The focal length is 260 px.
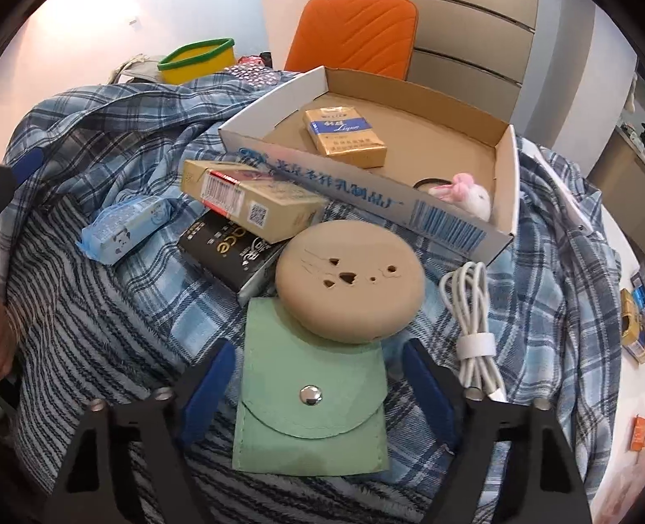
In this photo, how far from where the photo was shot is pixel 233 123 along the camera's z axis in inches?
7.88

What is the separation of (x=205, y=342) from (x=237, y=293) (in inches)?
1.52

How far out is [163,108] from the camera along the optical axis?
9.05 inches

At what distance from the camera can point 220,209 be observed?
0.14m

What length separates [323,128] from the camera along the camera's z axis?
210mm

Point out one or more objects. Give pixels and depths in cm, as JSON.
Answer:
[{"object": "tan round sponge", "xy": [349, 283], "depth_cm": 13.1}, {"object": "green pouch", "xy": [310, 392], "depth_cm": 10.5}]

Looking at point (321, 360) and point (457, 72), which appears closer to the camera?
point (321, 360)

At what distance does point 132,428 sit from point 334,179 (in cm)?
17.5

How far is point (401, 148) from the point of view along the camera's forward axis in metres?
0.22

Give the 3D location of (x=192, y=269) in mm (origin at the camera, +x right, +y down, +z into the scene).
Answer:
(-87, 5, 157)

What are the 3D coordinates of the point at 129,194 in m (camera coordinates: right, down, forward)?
(-0.202, -0.073, 0.208)

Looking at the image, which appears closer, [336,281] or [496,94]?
[336,281]

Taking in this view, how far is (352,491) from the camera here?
0.244 ft

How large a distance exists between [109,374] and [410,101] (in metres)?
0.36

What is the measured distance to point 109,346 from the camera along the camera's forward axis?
9.8cm

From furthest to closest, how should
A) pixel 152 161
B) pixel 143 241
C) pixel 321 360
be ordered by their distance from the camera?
pixel 152 161
pixel 143 241
pixel 321 360

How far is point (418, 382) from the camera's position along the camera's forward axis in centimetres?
9.1
